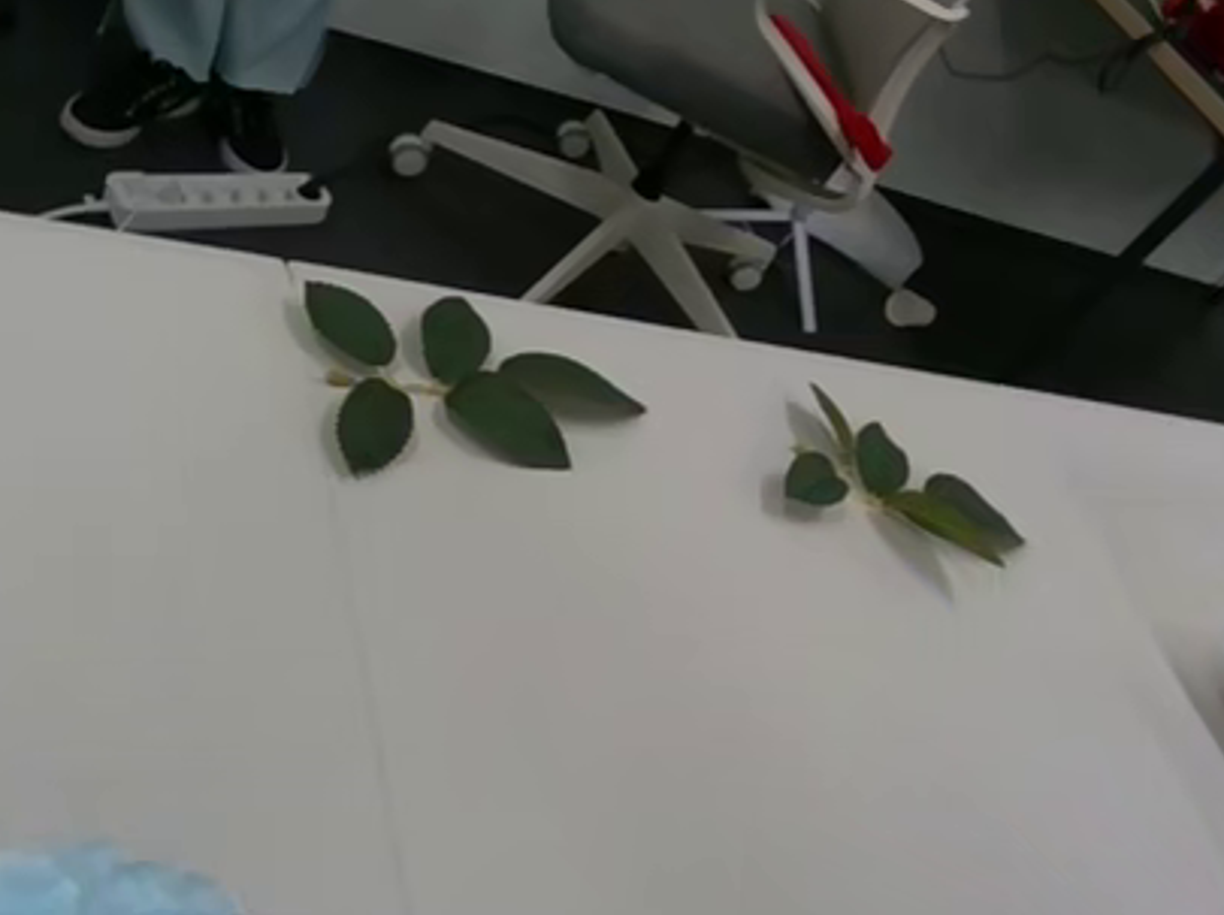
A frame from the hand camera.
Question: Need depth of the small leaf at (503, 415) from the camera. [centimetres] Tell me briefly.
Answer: The depth is 48.1 centimetres.

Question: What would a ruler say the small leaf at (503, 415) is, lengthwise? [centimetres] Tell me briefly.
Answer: My estimate is 5.3 centimetres.

